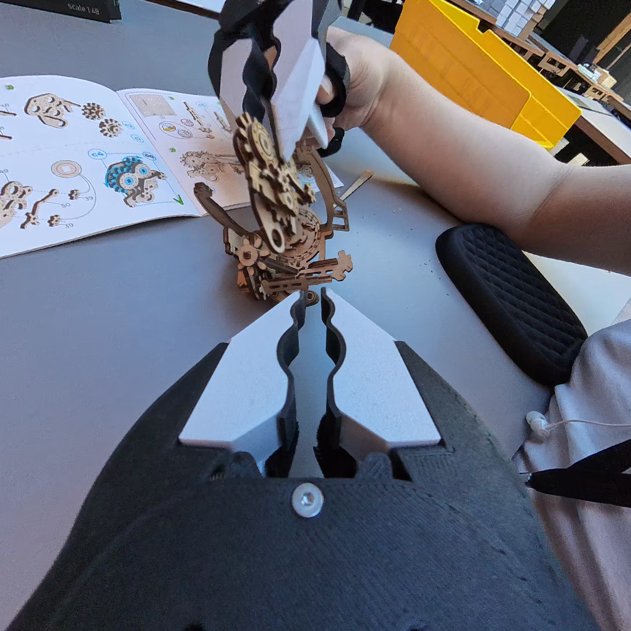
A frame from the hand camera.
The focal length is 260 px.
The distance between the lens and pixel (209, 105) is 255 mm.
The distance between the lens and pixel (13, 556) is 95 mm.
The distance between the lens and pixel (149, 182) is 184 mm.
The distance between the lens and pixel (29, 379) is 118 mm.
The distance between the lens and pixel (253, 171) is 118 mm.
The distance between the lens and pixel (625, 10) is 3980 mm.
